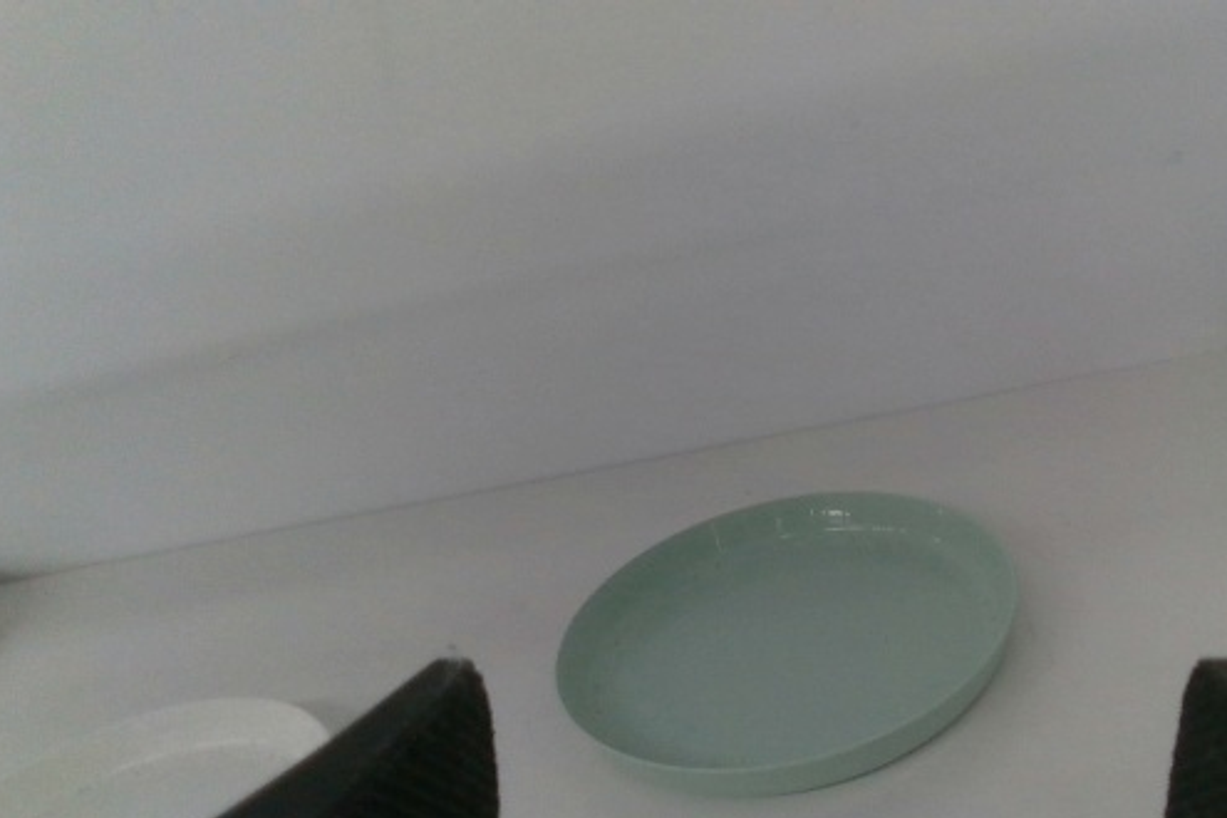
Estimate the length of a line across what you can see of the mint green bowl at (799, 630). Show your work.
True size ≈ 18.0 cm
Opposite edges: (563, 702), (1018, 589)
Apparent size = √((1018 − 563)² + (702 − 589)²) = 469 px
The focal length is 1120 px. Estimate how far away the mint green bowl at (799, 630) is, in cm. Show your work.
Depth = focal length × true size / apparent size = 1120 × 18.0 / 469 = 43.0 cm
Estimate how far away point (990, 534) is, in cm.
46.3
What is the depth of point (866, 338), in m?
0.624
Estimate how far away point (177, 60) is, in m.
0.566
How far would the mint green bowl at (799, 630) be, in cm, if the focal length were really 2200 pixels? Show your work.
Depth = focal length × true size / apparent size = 2200 × 18.0 / 469 = 84.4 cm
